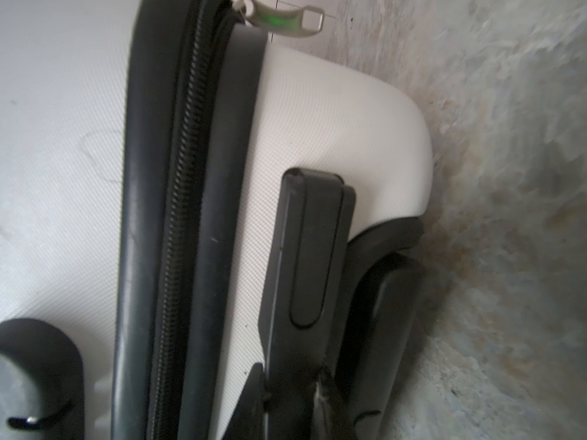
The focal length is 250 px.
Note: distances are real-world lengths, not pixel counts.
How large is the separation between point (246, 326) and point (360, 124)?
0.078m

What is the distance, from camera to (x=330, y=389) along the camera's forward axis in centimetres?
6.7

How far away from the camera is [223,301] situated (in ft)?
0.268

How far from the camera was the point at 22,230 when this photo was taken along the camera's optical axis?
77 mm

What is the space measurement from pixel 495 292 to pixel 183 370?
13.3 centimetres

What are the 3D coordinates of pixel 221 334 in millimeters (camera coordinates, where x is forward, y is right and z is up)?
(83, -25, -38)

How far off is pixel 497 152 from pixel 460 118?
2.9cm

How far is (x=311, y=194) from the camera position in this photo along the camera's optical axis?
7.1 centimetres

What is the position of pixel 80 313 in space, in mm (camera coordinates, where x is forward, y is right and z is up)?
(79, -73, -30)

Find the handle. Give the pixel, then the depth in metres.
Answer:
[308, 248], 0.071 metres

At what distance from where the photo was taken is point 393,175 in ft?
0.303

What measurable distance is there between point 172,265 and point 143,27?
0.208ft

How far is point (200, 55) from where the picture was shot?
0.075m

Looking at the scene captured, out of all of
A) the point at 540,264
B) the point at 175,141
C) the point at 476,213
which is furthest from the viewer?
the point at 476,213

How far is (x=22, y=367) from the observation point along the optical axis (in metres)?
0.069

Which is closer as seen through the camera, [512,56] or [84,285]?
[84,285]

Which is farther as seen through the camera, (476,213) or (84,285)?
(476,213)

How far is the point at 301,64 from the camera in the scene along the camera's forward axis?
90 millimetres
